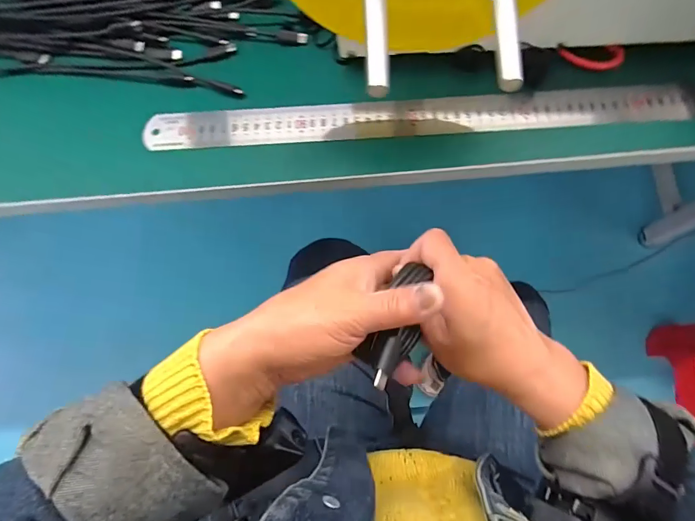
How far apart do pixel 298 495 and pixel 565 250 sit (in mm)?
1435

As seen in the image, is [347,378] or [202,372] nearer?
[202,372]

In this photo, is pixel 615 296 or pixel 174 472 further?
pixel 615 296

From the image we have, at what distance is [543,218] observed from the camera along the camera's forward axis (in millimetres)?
1403

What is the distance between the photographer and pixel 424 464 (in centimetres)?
30.0

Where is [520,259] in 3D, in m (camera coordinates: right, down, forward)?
(0.697, -0.005, 1.519)

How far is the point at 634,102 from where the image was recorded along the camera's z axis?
1.081 ft

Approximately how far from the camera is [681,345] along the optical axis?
90.3cm

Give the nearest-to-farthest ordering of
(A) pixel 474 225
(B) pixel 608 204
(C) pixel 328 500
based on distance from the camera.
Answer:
(C) pixel 328 500 → (B) pixel 608 204 → (A) pixel 474 225

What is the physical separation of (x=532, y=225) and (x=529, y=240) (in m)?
0.060

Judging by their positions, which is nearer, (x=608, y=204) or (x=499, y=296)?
(x=499, y=296)

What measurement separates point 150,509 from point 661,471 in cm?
26.5

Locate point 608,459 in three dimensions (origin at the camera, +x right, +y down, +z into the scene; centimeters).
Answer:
(14.3, 10.9, 20.3)

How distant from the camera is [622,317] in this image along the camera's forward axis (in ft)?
3.843

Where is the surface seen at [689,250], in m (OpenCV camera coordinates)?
(0.938, -0.027, 1.003)

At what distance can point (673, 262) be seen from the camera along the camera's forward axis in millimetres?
1037

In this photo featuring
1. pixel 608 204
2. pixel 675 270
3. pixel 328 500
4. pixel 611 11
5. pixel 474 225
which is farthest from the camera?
pixel 474 225

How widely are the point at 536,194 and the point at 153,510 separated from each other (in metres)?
1.486

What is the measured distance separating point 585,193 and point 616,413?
123.3cm

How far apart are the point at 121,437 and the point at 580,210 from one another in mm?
1407

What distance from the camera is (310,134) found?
35.3 centimetres

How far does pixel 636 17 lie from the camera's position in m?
0.362

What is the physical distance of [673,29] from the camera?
1.113ft
